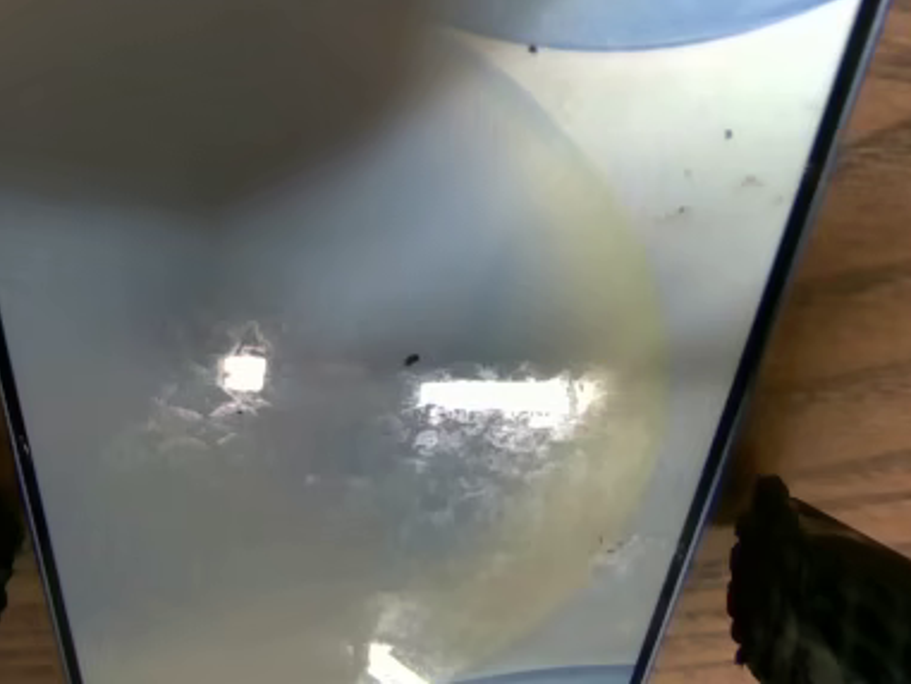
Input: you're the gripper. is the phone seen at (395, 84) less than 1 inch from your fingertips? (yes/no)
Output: no
